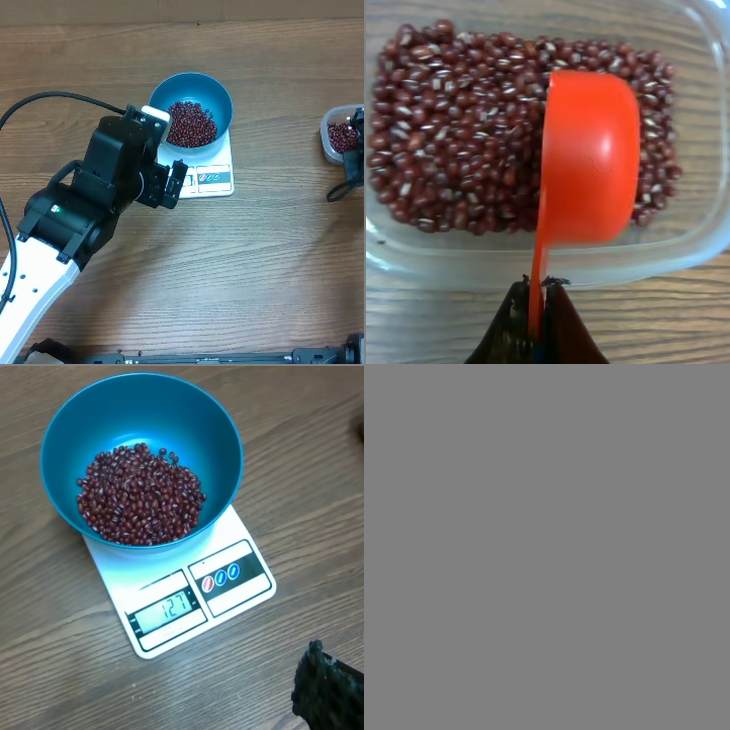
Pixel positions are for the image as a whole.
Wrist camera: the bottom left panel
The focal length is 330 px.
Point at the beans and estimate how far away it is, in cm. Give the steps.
Pixel: (143, 494)
Opposite edges: (79, 494), (203, 494)
Apparent size = 203 - 79 = 124 px
Real size ~ 12.1 cm
Depth = focal length * real size / apparent size = 330 * 12.1 / 124 = 32.2 cm
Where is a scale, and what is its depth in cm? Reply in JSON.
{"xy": [116, 578], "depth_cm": 32.0}
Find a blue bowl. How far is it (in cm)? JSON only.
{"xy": [125, 412], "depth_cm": 32.6}
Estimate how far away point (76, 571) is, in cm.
34.5
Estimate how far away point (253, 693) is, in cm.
30.6
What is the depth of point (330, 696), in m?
0.082
